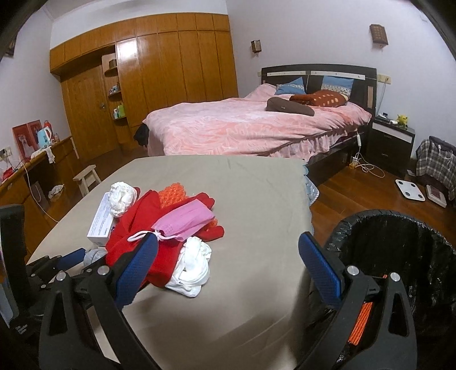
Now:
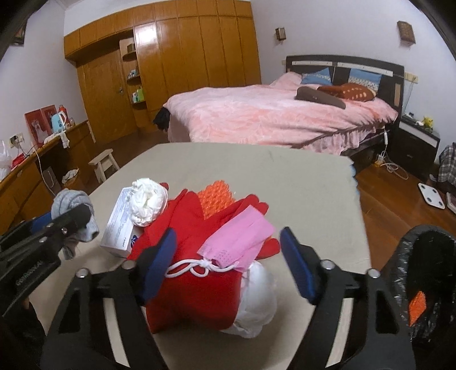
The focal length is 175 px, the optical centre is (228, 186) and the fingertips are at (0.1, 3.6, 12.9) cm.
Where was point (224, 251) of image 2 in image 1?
[168, 225]
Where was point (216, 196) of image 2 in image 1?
[173, 194]
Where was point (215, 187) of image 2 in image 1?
[172, 188]
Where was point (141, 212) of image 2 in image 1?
[117, 205]
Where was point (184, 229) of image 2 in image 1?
[145, 215]
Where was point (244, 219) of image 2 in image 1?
[189, 206]
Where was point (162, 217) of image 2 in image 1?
[131, 209]
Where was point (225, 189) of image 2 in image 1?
[180, 189]
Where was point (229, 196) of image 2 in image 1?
[183, 194]
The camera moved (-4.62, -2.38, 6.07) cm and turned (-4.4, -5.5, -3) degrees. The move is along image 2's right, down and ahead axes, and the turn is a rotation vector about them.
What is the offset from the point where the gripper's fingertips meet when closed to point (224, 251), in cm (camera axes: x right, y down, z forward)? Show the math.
Match in image 1: (168, 225)
Lens distortion: small
With the camera's turn undone = (168, 225) rotated by (4.4, 5.5, 3) degrees = (185, 208)
Disparity in y = 208 - 251 = -43 px
Pixels from centre = 208 - 186 = 22 px
Depth = (focal length * move down - pixels from centre * move ahead) / disparity = (175 * (-2.38) - 22 * 6.07) / (-43) = (-416.5 - 133.54) / (-43) = -550.04 / (-43) = 12.8 cm
Right of the camera ~ -0.3 cm
Down from the camera ~ 5.0 cm
From the fingertips = (right, down, depth) - fingertips = (-0.3, 5.0, 12.8) - (0.1, 3.6, 12.9) = (-0.4, 1.4, -0.1) cm
If I closed now, would that point be between the fingertips? maybe
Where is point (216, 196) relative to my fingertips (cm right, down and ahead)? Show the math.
Match in image 1: (173, 194)
Lens distortion: too large to triangulate
Estimated depth ~ 20.7 cm
Right of the camera = (x - centre x) * depth / focal length = (216 - 228) * 20.7 / 175 = -1.4 cm
Down from the camera = (y - centre y) * depth / focal length = (196 - 186) * 20.7 / 175 = 1.2 cm
From the fingertips = (right, down, depth) - fingertips = (-1.4, 1.2, 20.7) - (0.1, 3.6, 12.9) = (-1.5, -2.4, 7.8) cm
If I closed now, would that point be between the fingertips? no
